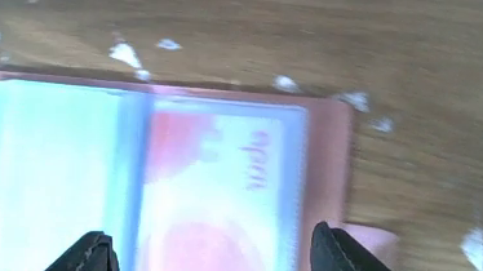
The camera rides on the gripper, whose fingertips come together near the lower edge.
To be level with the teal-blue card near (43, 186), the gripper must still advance 9 centimetres.
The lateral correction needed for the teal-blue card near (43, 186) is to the left.
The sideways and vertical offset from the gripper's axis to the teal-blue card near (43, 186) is 7 centimetres left and 5 centimetres down.
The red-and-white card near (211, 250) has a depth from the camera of 17 centimetres.
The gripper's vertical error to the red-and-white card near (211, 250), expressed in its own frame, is 5 centimetres down.
